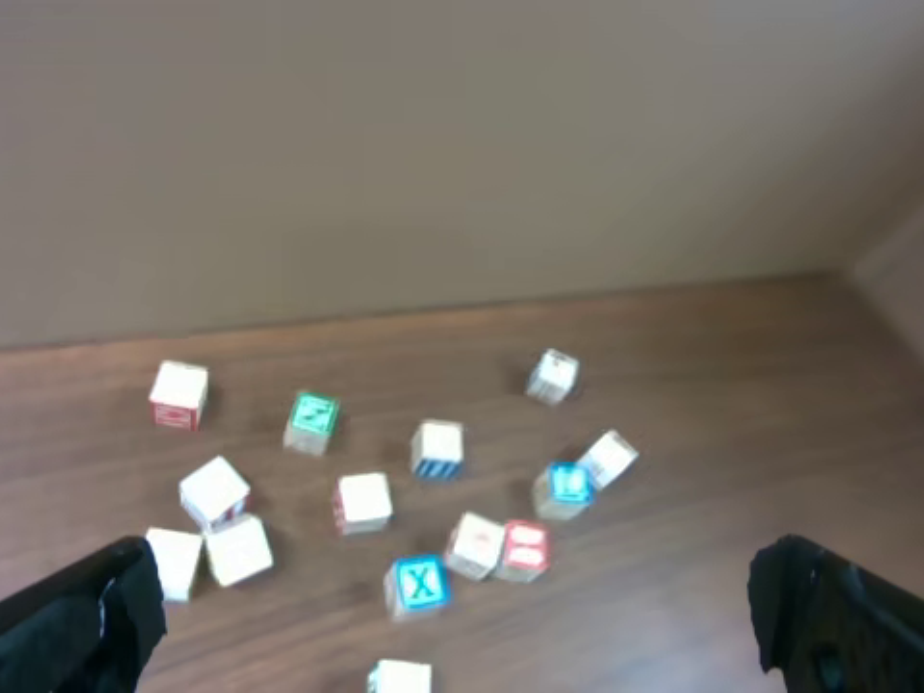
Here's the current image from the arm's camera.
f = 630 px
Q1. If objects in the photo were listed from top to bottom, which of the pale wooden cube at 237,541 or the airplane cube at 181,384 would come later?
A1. the pale wooden cube

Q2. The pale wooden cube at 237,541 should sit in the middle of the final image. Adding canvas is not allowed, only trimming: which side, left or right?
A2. right

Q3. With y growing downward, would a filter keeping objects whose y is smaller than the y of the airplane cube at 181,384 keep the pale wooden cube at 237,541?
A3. no

